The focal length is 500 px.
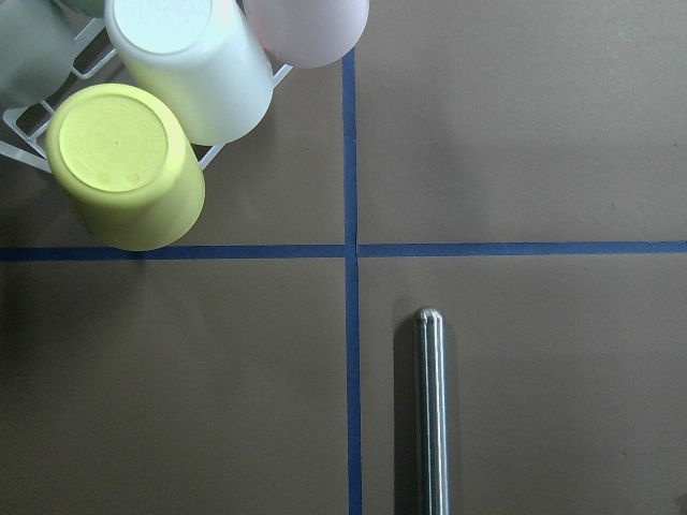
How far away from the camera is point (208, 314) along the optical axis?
0.369 meters

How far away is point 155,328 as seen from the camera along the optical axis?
36.6cm

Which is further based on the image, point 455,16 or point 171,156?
point 455,16

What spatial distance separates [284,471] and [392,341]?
0.123 metres

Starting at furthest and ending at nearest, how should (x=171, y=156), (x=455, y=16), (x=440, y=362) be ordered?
(x=455, y=16) > (x=440, y=362) > (x=171, y=156)

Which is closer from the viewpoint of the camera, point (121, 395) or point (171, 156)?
point (171, 156)

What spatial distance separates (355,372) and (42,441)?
231 millimetres

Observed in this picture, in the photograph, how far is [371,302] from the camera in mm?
376

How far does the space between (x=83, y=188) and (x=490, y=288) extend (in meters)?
0.284

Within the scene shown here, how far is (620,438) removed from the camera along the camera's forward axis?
0.381 metres

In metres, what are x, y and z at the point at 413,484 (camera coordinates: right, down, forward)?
(0.052, 0.166, 0.370)

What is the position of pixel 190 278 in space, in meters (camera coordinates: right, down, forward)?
(-0.113, 0.013, 0.369)

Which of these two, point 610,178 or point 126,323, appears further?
point 610,178

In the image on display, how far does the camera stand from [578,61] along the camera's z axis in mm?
393

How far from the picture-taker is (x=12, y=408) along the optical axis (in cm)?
35.8

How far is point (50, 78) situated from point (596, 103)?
1.268ft

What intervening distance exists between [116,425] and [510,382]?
29.3 cm

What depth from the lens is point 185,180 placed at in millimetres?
239

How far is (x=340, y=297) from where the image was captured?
14.75 inches

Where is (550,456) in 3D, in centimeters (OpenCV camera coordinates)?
(15.6, 14.9, 37.7)

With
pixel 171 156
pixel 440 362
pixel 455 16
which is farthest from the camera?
pixel 455 16

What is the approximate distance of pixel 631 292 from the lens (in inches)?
15.22

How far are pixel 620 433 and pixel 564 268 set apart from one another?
0.134 m
